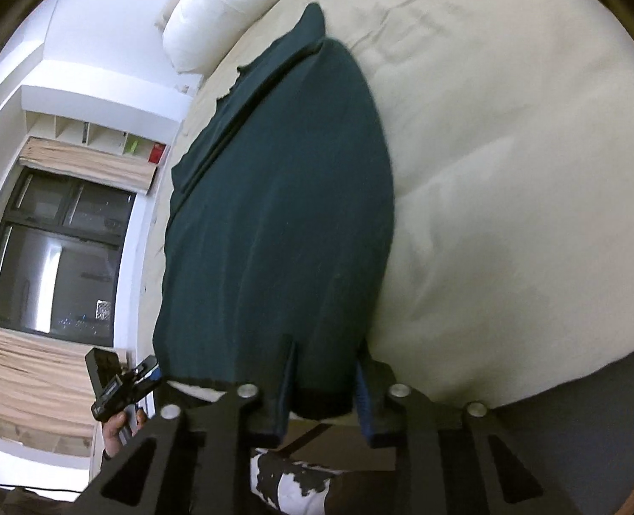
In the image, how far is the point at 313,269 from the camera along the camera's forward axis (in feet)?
0.484

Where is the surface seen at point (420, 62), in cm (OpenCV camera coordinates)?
(6.7, -13.1, 12.8)

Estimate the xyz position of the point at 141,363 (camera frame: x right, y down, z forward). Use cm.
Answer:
(-26.4, 15.3, 30.1)

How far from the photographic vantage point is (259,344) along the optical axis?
16.2cm

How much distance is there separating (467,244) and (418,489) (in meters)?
0.092

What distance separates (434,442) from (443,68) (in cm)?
18.4

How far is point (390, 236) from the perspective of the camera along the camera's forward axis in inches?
4.97

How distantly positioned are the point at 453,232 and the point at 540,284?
0.045 metres

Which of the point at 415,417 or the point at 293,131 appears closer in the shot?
the point at 415,417

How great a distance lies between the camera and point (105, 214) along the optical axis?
188.5cm

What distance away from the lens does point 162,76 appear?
4.995 ft

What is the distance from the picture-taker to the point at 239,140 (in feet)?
1.001

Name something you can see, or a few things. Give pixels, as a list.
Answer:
- white pillow (209, 23)
- dark window (61, 252)

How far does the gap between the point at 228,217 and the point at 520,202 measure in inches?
9.87

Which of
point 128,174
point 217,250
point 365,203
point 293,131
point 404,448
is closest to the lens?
point 404,448

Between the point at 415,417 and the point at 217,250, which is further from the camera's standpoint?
the point at 217,250

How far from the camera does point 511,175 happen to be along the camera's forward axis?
0.278 ft

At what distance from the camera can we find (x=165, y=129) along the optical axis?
5.725ft
